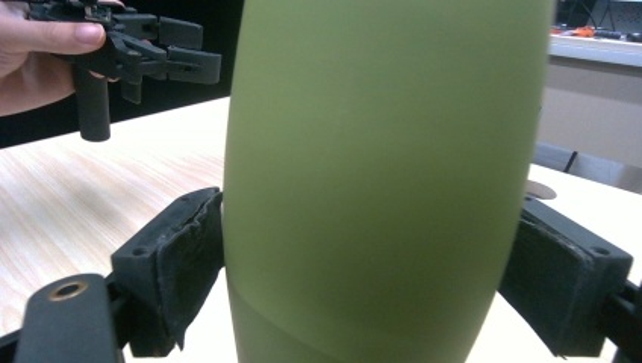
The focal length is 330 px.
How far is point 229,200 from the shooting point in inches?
2.78

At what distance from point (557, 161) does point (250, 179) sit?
8.122ft

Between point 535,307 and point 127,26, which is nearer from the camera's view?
point 535,307

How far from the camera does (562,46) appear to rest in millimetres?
1218

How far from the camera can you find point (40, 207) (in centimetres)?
30.4

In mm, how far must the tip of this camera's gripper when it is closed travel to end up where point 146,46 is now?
221

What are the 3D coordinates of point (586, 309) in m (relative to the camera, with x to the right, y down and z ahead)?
(0.054, 0.026, 0.067)

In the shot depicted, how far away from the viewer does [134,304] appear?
2.62 inches

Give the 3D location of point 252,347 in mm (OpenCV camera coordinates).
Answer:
(-16, 39, 77)

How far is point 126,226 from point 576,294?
0.321 m

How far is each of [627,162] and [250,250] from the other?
1.733 m

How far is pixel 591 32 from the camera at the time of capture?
1.312m

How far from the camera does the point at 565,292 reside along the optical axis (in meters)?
0.068

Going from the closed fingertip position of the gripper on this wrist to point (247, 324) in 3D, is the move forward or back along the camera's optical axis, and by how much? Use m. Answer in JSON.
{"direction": "back", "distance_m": 0.037}

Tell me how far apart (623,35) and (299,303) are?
1814mm

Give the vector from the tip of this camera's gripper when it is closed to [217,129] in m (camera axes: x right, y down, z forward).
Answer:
(-0.167, -0.091, 0.394)

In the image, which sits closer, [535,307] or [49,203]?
[535,307]

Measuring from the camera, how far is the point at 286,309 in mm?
68

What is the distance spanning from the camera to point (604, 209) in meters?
0.373

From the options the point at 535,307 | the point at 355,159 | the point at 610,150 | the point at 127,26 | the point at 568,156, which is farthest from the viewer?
the point at 568,156

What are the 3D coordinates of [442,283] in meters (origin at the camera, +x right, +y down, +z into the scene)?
(0.023, 0.019, 0.062)

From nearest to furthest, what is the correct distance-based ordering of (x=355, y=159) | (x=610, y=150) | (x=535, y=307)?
(x=355, y=159), (x=535, y=307), (x=610, y=150)

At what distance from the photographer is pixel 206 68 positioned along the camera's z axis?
263 millimetres

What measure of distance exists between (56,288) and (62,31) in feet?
0.748

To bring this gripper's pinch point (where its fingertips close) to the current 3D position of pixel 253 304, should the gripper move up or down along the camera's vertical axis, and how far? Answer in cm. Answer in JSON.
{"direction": "down", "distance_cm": 1.9}

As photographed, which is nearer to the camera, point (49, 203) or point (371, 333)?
point (371, 333)

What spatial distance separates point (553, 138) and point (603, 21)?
73.7cm
